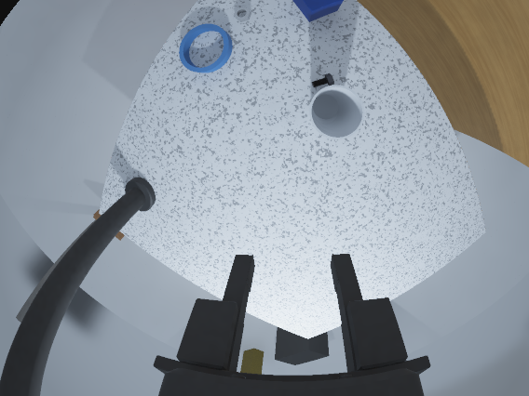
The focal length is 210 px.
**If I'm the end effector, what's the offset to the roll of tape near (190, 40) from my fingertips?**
Left by 17.9 cm, up by 21.9 cm and forward by 28.2 cm

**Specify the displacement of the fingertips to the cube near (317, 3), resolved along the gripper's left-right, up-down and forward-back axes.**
Right by 3.6 cm, up by 25.2 cm and forward by 23.2 cm

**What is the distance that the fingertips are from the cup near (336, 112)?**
~30.8 cm

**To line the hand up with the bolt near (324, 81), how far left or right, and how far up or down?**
Right by 5.4 cm and up by 12.5 cm

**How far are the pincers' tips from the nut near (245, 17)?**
~37.9 cm

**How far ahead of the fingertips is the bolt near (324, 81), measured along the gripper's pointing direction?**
~27.7 cm

